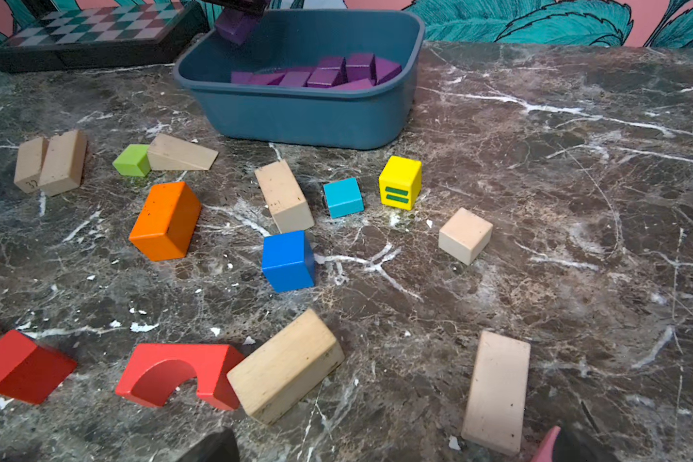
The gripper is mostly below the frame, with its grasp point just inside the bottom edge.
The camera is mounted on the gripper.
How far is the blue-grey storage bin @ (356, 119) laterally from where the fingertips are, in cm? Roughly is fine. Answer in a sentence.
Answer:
The TCP must translate sideways to align with the blue-grey storage bin @ (356, 119), by 3 centimeters left.
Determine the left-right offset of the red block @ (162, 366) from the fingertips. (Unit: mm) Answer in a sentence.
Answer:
The lateral offset of the red block @ (162, 366) from the gripper fingertips is 138 millimeters left.
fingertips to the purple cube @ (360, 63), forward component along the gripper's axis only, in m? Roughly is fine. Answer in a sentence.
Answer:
Only counting the approach direction, the purple cube @ (360, 63) is forward of the fingertip plane by 0.37 meters.
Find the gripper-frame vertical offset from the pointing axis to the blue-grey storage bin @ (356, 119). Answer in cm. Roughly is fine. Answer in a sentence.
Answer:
The up/down offset of the blue-grey storage bin @ (356, 119) from the tool axis, in the gripper's frame, is 7 centimeters up.
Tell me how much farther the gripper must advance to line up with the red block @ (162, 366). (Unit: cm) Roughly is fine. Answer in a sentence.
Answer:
In the gripper's forward direction, the gap from the tips to the red block @ (162, 366) measures 9 centimeters.
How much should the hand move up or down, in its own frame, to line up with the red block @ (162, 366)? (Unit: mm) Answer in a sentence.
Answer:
The up/down move of the end effector in its own frame that lines it up with the red block @ (162, 366) is 51 millimeters down.
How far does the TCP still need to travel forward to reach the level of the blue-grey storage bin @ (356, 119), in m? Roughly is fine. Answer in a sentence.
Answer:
Counting only the direction the gripper points, the blue-grey storage bin @ (356, 119) is ahead of the jaw tips by 0.26 meters.
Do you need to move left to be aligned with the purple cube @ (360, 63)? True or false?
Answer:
true
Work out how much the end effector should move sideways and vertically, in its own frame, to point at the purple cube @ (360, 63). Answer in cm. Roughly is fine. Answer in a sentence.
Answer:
Aligning the claw with the purple cube @ (360, 63) in the tool frame takes 4 centimeters left and 11 centimeters up.
